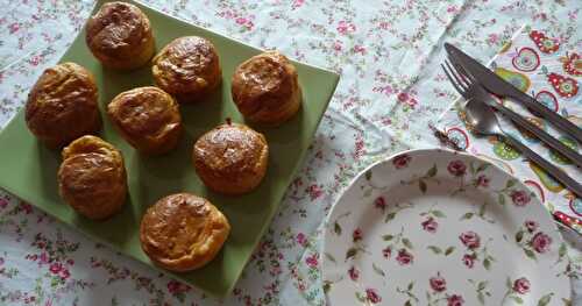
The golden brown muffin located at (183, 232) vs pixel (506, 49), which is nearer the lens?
golden brown muffin located at (183, 232)

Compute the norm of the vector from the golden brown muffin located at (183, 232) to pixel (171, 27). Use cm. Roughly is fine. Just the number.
21

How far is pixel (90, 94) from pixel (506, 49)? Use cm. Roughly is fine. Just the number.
37

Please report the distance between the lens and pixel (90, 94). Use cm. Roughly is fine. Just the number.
69

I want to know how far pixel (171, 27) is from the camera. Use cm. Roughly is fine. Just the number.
74

